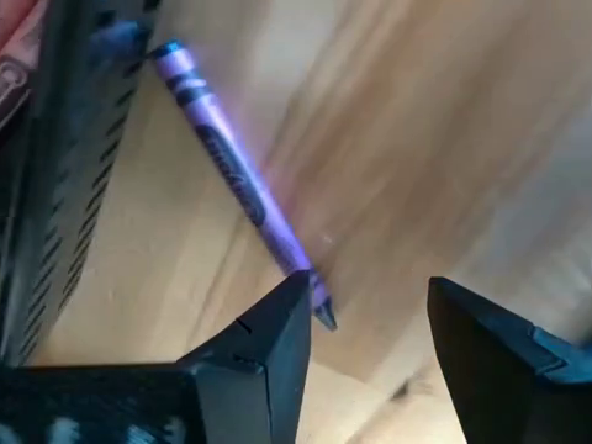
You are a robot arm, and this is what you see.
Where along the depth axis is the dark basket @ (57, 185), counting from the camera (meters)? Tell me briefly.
From the viewpoint of this photo, the dark basket @ (57, 185) is 0.068 meters away.
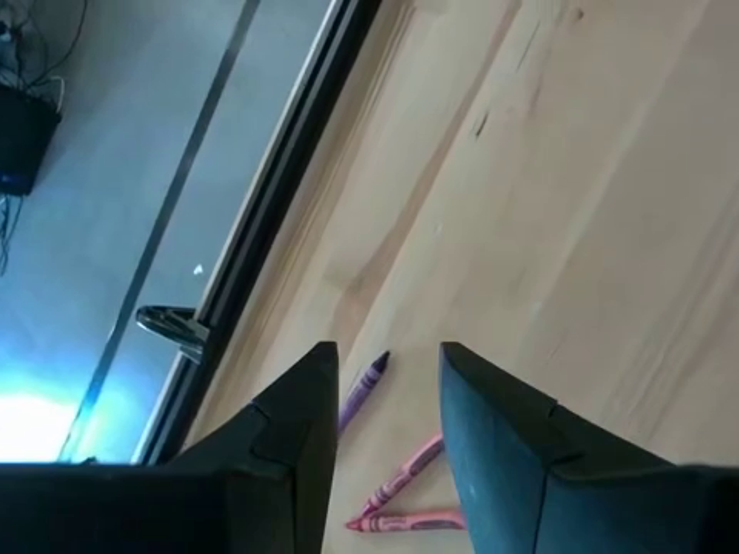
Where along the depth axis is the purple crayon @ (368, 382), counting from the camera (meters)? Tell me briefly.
From the viewpoint of this photo, the purple crayon @ (368, 382) is 0.296 meters away.
